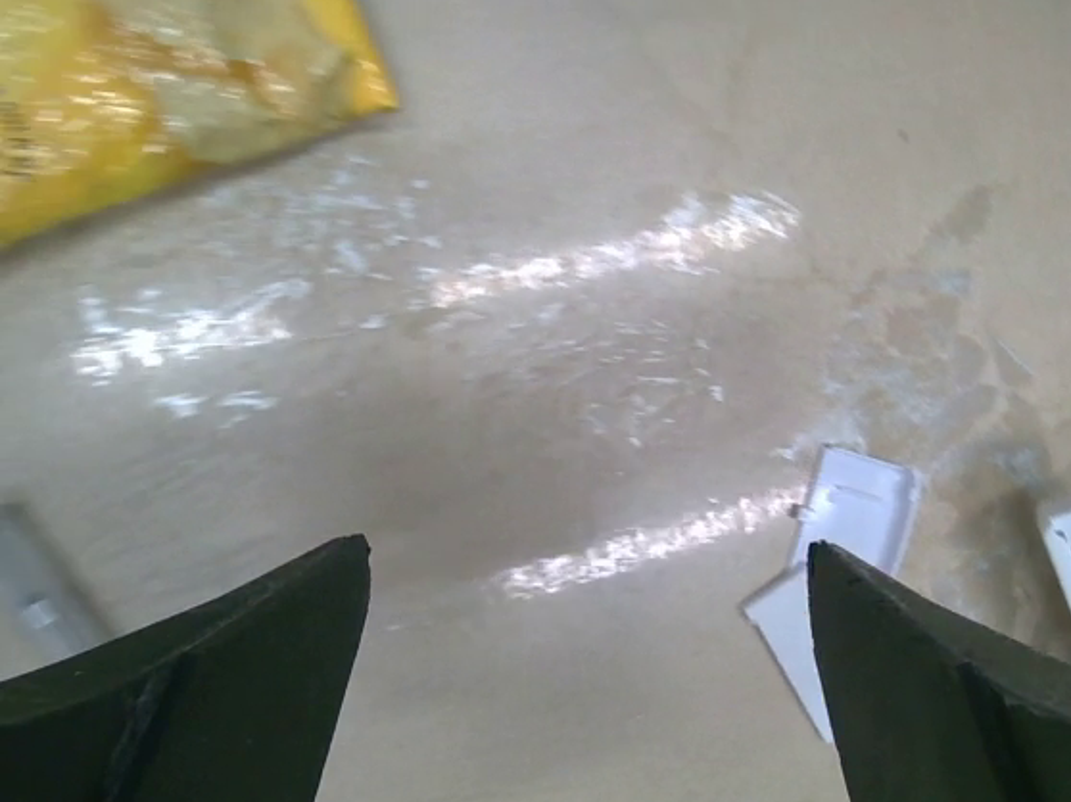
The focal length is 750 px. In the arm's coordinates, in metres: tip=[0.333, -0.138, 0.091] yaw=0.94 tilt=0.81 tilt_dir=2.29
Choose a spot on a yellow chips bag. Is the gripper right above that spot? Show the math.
Yellow chips bag: pixel (146, 77)
Spot straight below the gripper: (536, 501)
Offset right in the image ≈ -0.092 m
Offset up in the image ≈ 0.104 m
Image right, in the arm's axes = (cos(yaw), sin(yaw)) = (cos(0.94), sin(0.94)) = (0.590, 0.808)
Image up, in the arm's axes = (-sin(yaw), cos(yaw)) = (-0.808, 0.590)
Move = offset right × image right + offset up × image up = -0.092 × (0.590, 0.808) + 0.104 × (-0.808, 0.590) = (-0.138, -0.013) m
New position = tip + move = (0.333, -0.138) + (-0.138, -0.013) = (0.195, -0.151) m
Length of the move = √((-0.138)² + (-0.013)²) = 0.139 m
Lined up (within 0.02 m)? 0.139 ≥ 0.02, so no
